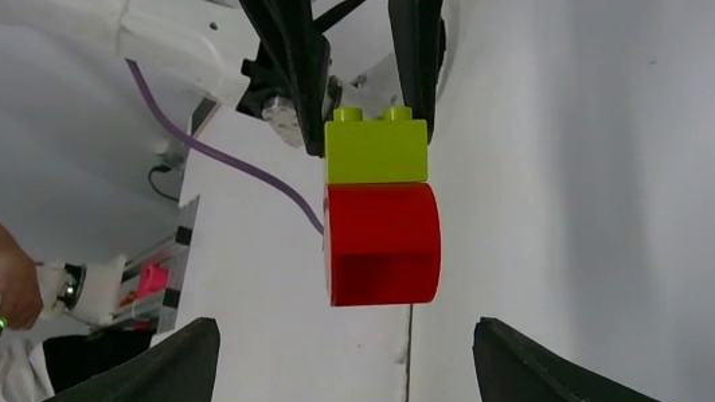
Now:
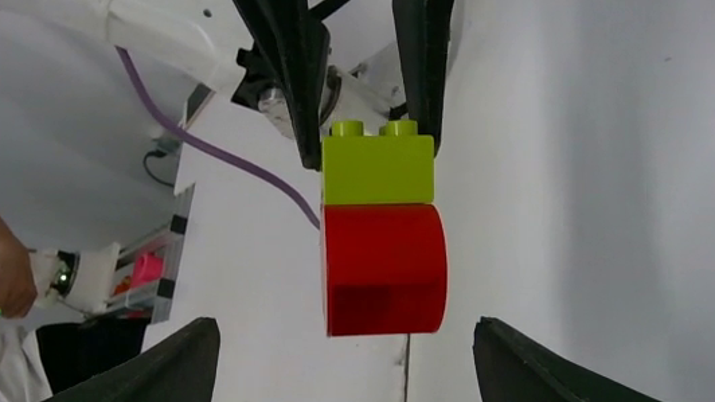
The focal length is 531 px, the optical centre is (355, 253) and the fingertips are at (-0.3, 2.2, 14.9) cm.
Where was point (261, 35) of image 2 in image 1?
[267, 34]
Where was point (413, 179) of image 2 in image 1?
[408, 159]
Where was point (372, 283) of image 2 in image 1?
[369, 255]
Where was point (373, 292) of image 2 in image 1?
[370, 264]
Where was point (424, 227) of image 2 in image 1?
[419, 203]
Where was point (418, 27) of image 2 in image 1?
[411, 24]
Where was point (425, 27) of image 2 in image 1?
[417, 22]
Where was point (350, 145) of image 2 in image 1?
[350, 129]
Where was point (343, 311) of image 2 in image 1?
[345, 279]
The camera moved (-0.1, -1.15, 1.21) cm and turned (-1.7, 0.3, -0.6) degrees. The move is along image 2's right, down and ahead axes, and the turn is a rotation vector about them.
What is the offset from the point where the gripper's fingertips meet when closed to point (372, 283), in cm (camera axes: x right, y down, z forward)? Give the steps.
Same point in image 1: (369, 255)
Lens distortion: small
Without the rotation = (369, 255) rotated by (1.7, -0.3, 0.6) degrees = (366, 239)
Parallax in y = 239 - 283 = -44 px
Pixels from centre = 239 - 253 = -14 px
Depth = (focal length × move down - pixels from centre × move ahead) / parallax = (531 × (-1.15) - (-14) × 1.21) / (-44) = (-610.65 - (-16.94)) / (-44) = -593.71 / (-44) = 13.5 cm
Right of the camera = (x - centre x) × depth / focal length = (372 - 355) × 13.5 / 531 = 0.4 cm
Down from the camera = (y - centre y) × depth / focal length = (283 - 253) × 13.5 / 531 = 0.8 cm
From the fingertips = (right, down, depth) - fingertips = (0.4, 0.8, 13.5) - (-0.3, 2.2, 14.9) = (0.7, -1.4, -1.4) cm
If I closed now, would that point be between the fingertips? no
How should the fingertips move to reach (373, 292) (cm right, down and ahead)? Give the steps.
Same point in image 1: (370, 264)
Lens distortion: small
Without the rotation = (370, 264) rotated by (1.7, -0.3, 0.6) degrees = (367, 248)
Parallax in y = 248 - 292 = -44 px
Pixels from centre = 248 - 253 = -5 px
Depth = (focal length × move down - pixels from centre × move ahead) / parallax = (531 × (-1.15) - (-5) × 1.21) / (-44) = (-610.65 - (-6.05)) / (-44) = -604.6 / (-44) = 13.7 cm
Right of the camera = (x - centre x) × depth / focal length = (373 - 355) × 13.7 / 531 = 0.5 cm
Down from the camera = (y - centre y) × depth / focal length = (292 - 253) × 13.7 / 531 = 1.0 cm
From the fingertips = (right, down, depth) - fingertips = (0.5, 1.0, 13.7) - (-0.3, 2.2, 14.9) = (0.8, -1.2, -1.2) cm
If I closed now, would that point be between the fingertips? maybe
